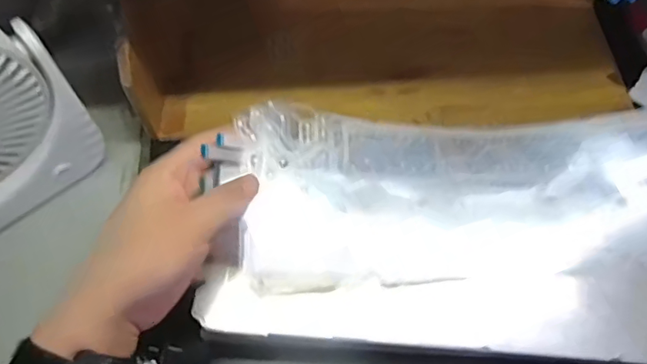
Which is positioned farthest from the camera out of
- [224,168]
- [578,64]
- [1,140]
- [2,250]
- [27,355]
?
[578,64]

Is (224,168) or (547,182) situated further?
(547,182)

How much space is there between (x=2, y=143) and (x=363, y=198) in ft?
0.884

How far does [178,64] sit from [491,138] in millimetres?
283

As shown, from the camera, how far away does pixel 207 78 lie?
498 millimetres

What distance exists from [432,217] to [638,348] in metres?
0.166

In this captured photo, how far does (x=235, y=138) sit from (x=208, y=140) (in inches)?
0.69

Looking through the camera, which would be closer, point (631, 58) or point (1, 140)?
point (1, 140)

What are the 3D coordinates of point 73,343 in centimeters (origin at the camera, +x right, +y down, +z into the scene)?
(-13.6, 8.8, 29.8)

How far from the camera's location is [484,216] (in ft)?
1.314

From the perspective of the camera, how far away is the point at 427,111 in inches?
18.70

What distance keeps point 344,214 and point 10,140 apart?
25.6cm

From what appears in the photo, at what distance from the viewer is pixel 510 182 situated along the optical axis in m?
0.408

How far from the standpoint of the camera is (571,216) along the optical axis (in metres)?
0.394

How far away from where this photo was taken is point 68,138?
0.436m

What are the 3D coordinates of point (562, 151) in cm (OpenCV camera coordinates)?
(19.1, -2.4, 41.5)

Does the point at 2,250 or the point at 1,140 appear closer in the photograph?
the point at 1,140

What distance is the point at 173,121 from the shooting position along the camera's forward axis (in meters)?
0.480

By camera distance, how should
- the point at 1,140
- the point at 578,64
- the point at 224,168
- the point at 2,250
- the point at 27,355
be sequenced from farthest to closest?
the point at 578,64, the point at 2,250, the point at 1,140, the point at 224,168, the point at 27,355

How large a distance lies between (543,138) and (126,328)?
33.3 centimetres

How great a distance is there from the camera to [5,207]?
1.440 ft

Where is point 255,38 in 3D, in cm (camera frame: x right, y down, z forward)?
(-6.4, -13.7, 50.9)

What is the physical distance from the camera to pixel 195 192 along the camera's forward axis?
1.106ft
